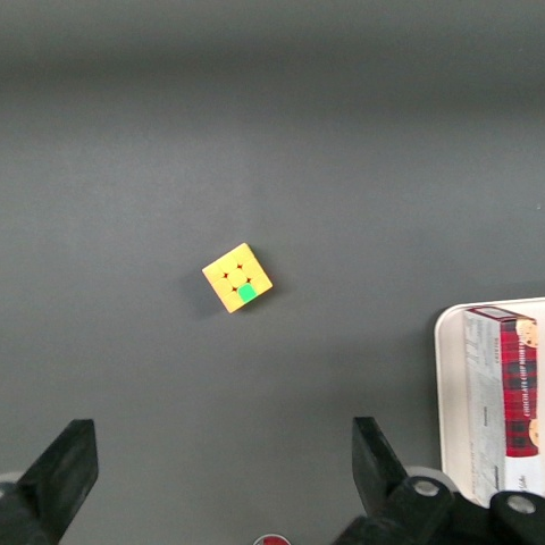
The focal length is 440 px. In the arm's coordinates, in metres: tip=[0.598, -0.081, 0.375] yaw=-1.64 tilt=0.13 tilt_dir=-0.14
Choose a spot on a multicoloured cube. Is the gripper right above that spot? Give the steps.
Multicoloured cube: pixel (239, 278)
Spot straight below the gripper: (239, 311)
Gap right in the image ≈ 0.001 m
Gap up in the image ≈ 0.040 m
Image right, in the arm's axes = (cos(yaw), sin(yaw)) = (cos(-1.64), sin(-1.64)) = (-0.069, -0.998)
Image up, in the arm's axes = (-sin(yaw), cos(yaw)) = (0.998, -0.069)
Move = gap right × image right + gap up × image up = 0.001 × (-0.069, -0.998) + 0.040 × (0.998, -0.069) = (0.040, -0.004) m
Goal = tip + move = (0.598, -0.081) + (0.040, -0.004) = (0.638, -0.085) m
Length of the move = √(0.040² + (-0.004)²) = 0.040 m
Lined up (within 0.02 m)? 0.040 ≥ 0.02, so no
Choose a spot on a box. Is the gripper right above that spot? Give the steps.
Box: pixel (501, 337)
Spot straight below the gripper: (239, 311)
Gap right in the image ≈ 0.270 m
Gap up in the image ≈ -0.023 m
Image right, in the arm's axes = (cos(yaw), sin(yaw)) = (cos(-1.64), sin(-1.64)) = (-0.069, -0.998)
Image up, in the arm's axes = (-sin(yaw), cos(yaw)) = (0.998, -0.069)
Move = gap right × image right + gap up × image up = 0.270 × (-0.069, -0.998) + (-0.023) × (0.998, -0.069) = (-0.042, -0.268) m
Goal = tip + move = (0.598, -0.081) + (-0.042, -0.268) = (0.556, -0.349) m
Length of the move = √((-0.042)² + (-0.268)²) = 0.271 m
Lined up (within 0.02 m)? 0.271 ≥ 0.02, so no
